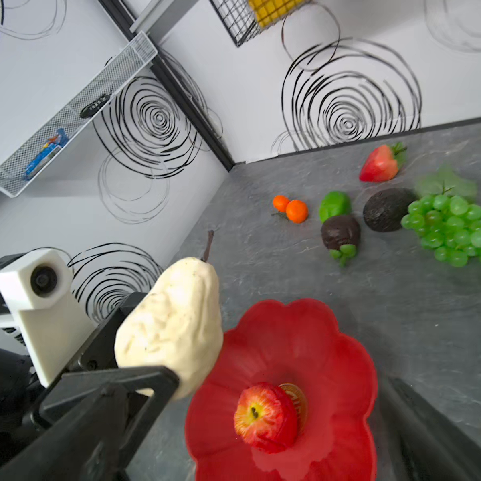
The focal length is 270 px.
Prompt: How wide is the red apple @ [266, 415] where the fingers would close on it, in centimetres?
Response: 7.3 cm

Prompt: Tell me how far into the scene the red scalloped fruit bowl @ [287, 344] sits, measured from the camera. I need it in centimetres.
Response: 39.3 cm

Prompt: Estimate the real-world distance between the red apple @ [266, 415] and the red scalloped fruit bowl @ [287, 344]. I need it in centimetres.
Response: 11.0 cm

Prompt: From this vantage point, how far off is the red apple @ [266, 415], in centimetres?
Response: 29.7 cm

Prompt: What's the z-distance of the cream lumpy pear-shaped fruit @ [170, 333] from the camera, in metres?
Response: 0.155 m

